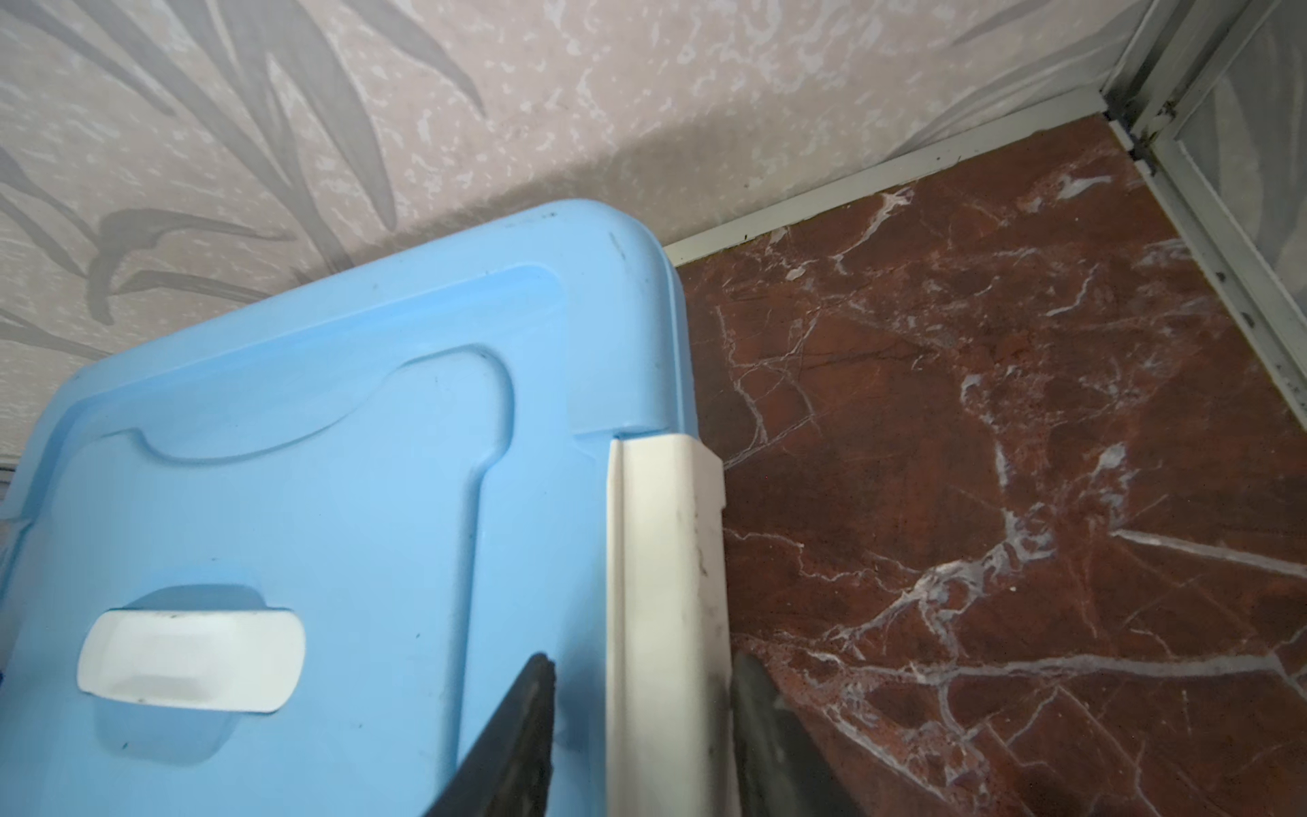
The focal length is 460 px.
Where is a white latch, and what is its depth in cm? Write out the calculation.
Location: (664, 566)
Edges: (608, 630), (728, 624)
Apparent size = √((728 − 608)² + (630 − 624)²) = 120 px
Actual size ≈ 2.6 cm
Distance from the camera = focal length × actual size / apparent size = 460 × 2.6 / 120 = 10.0 cm
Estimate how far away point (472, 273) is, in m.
0.138
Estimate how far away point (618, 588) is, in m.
0.095
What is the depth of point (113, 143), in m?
0.260
